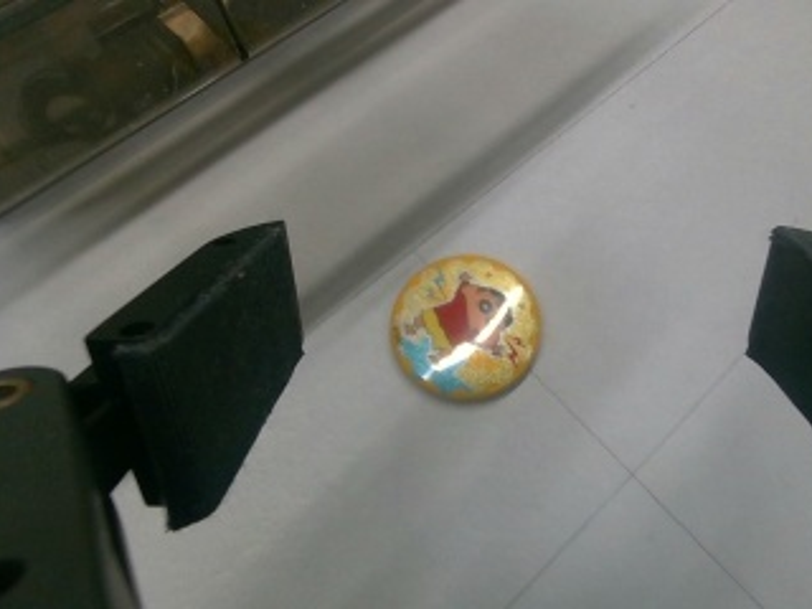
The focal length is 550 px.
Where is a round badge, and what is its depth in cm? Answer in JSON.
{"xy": [465, 310], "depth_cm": 16.0}
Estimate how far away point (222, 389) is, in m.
0.073
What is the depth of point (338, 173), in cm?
18.4
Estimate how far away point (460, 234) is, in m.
0.176
